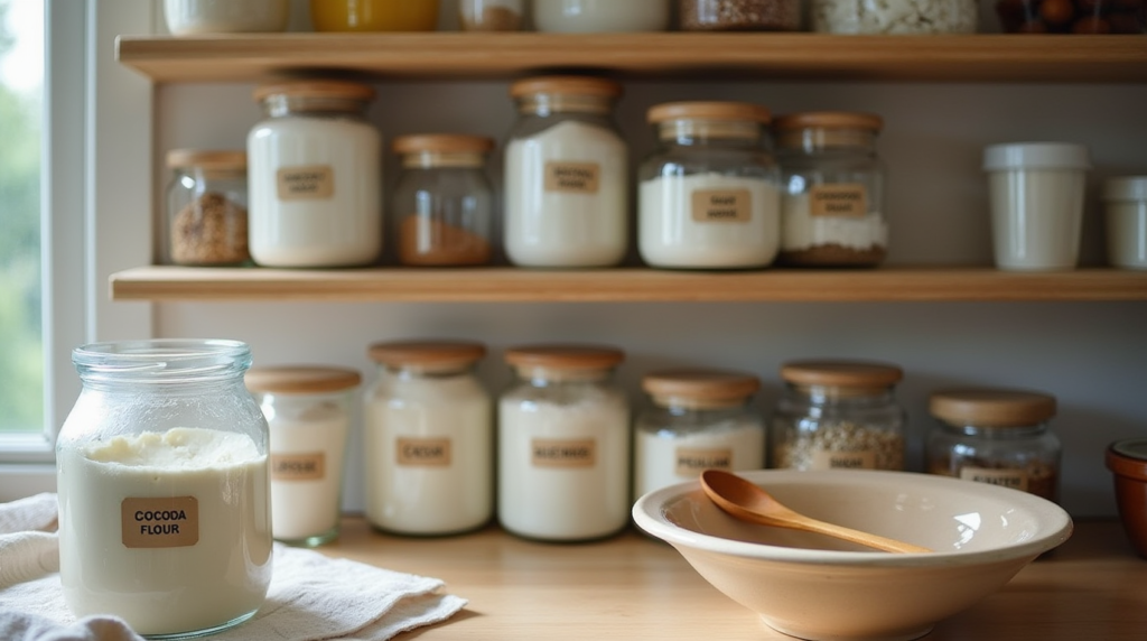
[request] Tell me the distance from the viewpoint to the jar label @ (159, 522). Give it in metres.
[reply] Roughly 1.112 metres.
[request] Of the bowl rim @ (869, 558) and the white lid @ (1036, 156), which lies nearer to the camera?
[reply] The bowl rim.
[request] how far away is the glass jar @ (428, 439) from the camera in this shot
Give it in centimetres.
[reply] Roughly 137.0 centimetres.
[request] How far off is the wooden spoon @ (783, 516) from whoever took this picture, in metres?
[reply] Roughly 1.224 metres.
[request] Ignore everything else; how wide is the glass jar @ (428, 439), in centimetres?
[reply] Roughly 10.5 centimetres.
